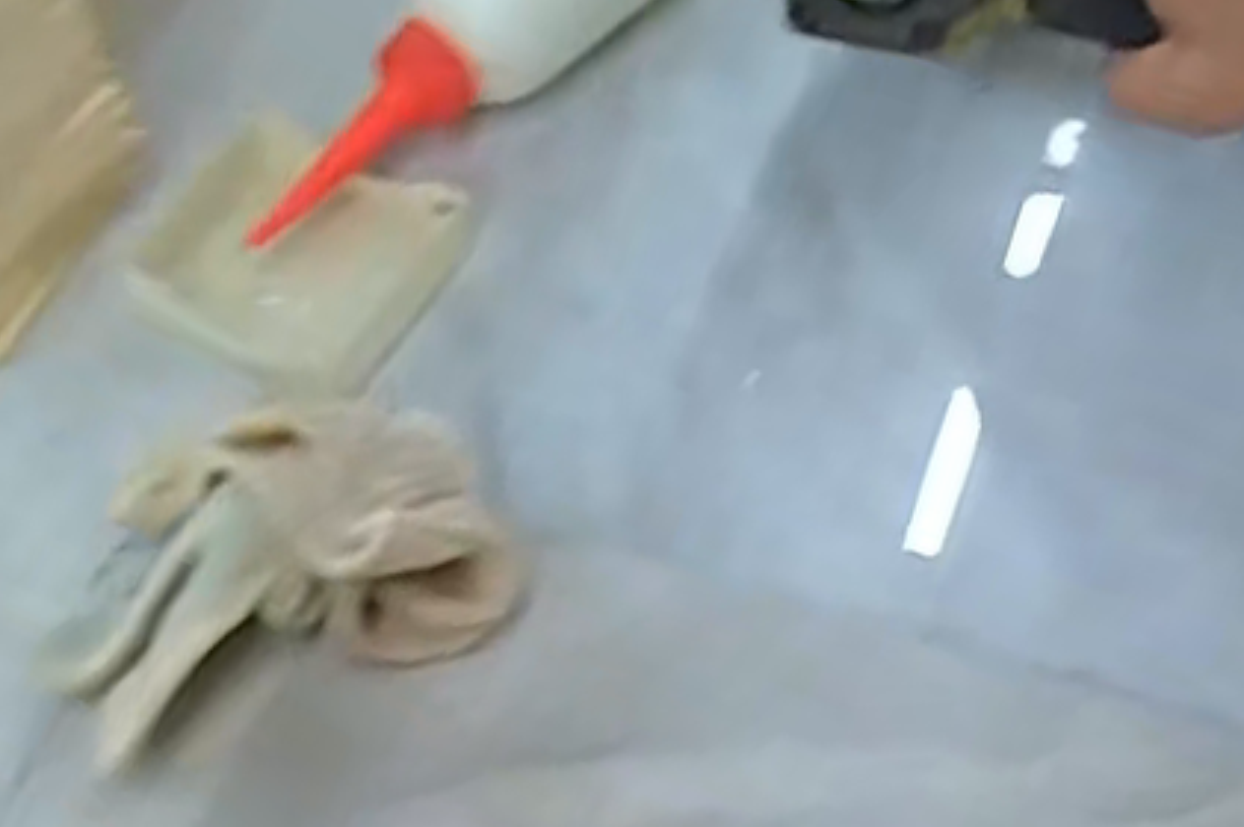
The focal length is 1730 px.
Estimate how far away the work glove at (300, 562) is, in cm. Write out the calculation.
Edges: (44, 666), (493, 511)
Real size ≈ 11.6 cm
Size in pixels = √((493 − 44)² + (666 − 511)²) = 475 px
Distance from the camera = focal length × real size / size in pixels = 1730 × 11.6 / 475 = 42.2 cm
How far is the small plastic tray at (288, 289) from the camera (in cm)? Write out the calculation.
Edges: (182, 181), (419, 318)
Real size ≈ 7.8 cm
Size in pixels = √((419 − 182)² + (318 − 181)²) = 274 px
Distance from the camera = focal length × real size / size in pixels = 1730 × 7.8 / 274 = 49.2 cm
